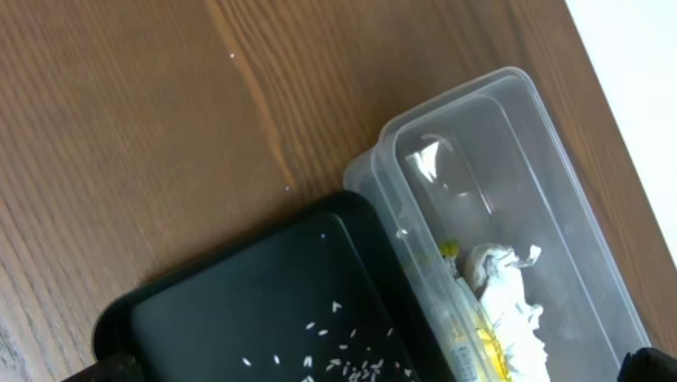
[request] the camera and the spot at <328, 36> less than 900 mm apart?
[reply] Yes
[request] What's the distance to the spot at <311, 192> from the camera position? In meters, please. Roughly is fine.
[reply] 0.38 m
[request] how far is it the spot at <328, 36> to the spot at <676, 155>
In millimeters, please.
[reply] 356 mm
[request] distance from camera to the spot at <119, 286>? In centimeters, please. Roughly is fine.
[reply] 32 cm
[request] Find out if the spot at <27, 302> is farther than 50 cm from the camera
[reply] No
